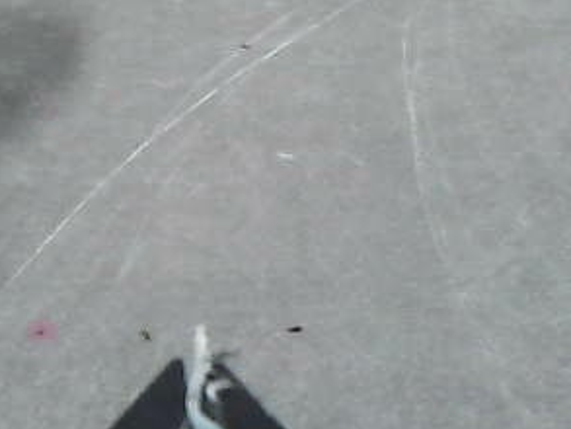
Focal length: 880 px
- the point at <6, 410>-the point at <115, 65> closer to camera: The point at <6, 410>
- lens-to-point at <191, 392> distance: 4.5in
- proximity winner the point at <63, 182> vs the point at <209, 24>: The point at <63, 182>
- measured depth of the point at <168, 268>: 13.3in
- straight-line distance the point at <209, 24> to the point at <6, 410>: 12.5in
